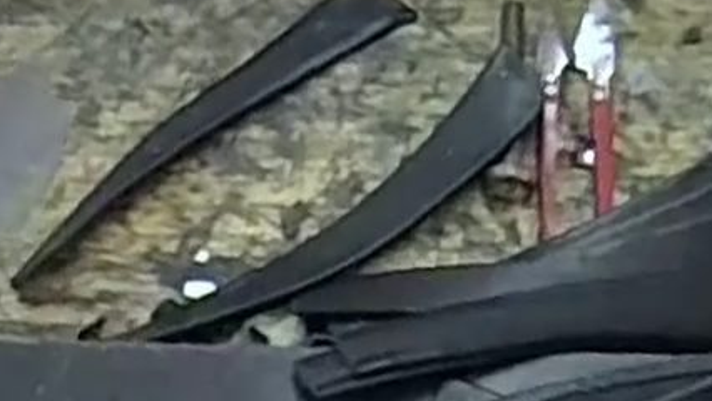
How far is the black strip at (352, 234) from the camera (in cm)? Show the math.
Endpoints: (135, 340), (522, 5)
Actual span ~ 15.9 cm
Span in pixels = sqrt((522 - 135)**2 + (340 - 5)**2) = 512 px
Focal length ~ 1300 px
Distance from the camera = focal length * actual span / span in pixels = 1300 * 15.9 / 512 = 40.4 cm
